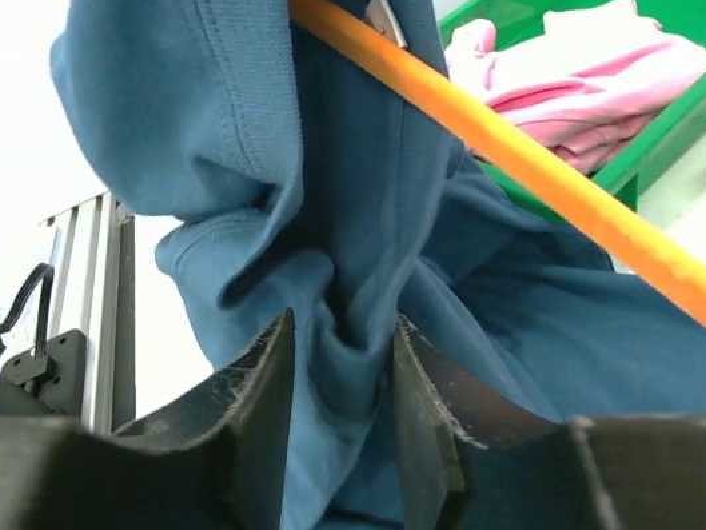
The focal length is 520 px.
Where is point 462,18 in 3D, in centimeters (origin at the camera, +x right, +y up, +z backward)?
(10.1, 22.8, -47.6)

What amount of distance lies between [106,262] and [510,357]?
0.385 meters

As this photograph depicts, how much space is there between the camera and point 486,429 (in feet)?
0.238

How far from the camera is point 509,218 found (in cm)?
29.5

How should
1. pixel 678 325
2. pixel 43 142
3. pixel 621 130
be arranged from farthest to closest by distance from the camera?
pixel 43 142, pixel 621 130, pixel 678 325

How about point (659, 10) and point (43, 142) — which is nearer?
point (659, 10)

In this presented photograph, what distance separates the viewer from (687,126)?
33.7 cm

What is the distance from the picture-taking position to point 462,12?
0.474 meters

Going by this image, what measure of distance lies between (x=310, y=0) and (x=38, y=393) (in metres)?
0.379

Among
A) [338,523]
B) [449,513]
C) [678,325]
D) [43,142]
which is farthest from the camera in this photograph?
[43,142]

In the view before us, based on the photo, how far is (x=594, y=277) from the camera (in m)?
0.297

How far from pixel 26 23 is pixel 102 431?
1.201ft

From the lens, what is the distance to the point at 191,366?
0.366 metres

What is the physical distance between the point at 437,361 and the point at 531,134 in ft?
0.871

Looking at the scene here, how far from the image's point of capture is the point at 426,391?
3.57 inches

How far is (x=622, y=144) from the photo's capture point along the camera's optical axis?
0.338m

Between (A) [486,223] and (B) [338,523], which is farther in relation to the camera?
(A) [486,223]

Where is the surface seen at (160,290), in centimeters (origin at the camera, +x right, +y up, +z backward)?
(-16.1, -2.1, -43.6)

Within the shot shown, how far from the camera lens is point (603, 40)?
0.403 meters

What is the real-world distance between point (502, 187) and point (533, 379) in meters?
0.108

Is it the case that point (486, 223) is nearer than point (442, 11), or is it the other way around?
point (486, 223)

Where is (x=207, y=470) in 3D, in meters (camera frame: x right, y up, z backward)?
(-0.014, -0.019, -0.049)

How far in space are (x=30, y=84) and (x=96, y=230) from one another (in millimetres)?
150
